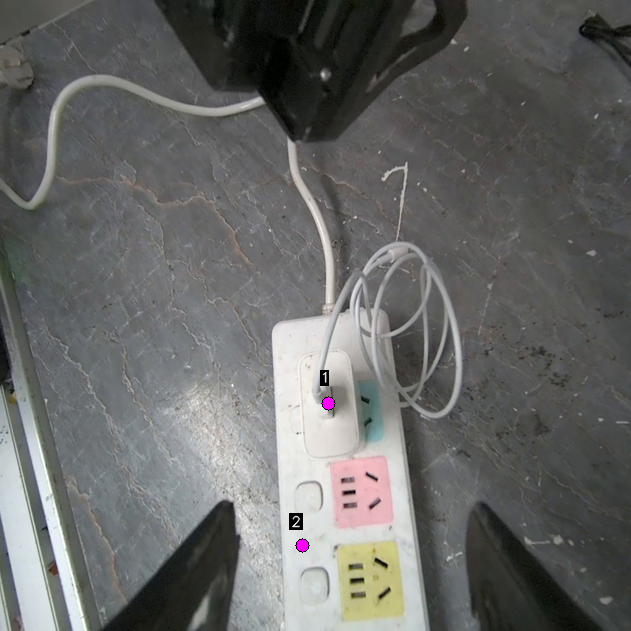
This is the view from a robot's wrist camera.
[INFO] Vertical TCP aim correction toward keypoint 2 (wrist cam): down
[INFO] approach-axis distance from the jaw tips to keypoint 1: 61 mm
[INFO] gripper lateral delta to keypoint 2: left 27 mm
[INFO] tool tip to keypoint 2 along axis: 64 mm
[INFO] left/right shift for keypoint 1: left 9 mm
